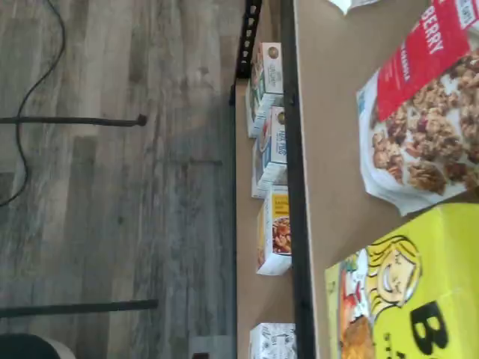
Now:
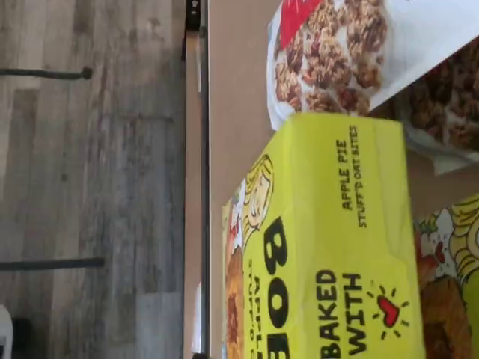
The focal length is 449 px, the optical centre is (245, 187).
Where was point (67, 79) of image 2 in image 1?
[123, 127]
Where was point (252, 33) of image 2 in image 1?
[341, 101]
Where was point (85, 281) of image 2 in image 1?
[139, 323]
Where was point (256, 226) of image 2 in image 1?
[394, 303]
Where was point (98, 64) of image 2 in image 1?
[152, 112]
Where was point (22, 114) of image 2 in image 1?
[81, 160]
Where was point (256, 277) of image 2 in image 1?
[399, 353]
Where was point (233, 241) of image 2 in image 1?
[352, 308]
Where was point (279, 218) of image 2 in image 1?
[434, 302]
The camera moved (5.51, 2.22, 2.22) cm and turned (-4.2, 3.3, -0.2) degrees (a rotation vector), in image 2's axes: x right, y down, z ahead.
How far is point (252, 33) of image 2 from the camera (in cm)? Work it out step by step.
Same point in image 1: (341, 101)
Lens distortion: small
With the camera's turn undone = (341, 101) rotated by (4.2, -3.3, 0.2) degrees = (316, 68)
Parallax in x = 316 - 252 = 64 px
Pixels from centre = 316 - 245 = 71 px
Depth = (focal length · move right - pixels from centre · move ahead) / parallax = (449 · 5.51 - 71 · 2.22) / 64 = (2473.99 - 157.62) / 64 = 2316.37 / 64 = 36.2 cm
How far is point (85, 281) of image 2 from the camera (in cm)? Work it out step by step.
Same point in image 1: (139, 323)
Lens distortion: small
With the camera's turn undone = (139, 323) rotated by (4.2, -3.3, 0.2) degrees = (113, 289)
Parallax in x = 113 - 85 = 28 px
Pixels from centre = 113 - 245 = -132 px
Depth = (focal length · move right - pixels from centre · move ahead) / parallax = (449 · 5.51 - (-132) · 2.22) / 28 = (2473.99 - (-293.04)) / 28 = 2767.03 / 28 = 98.8 cm
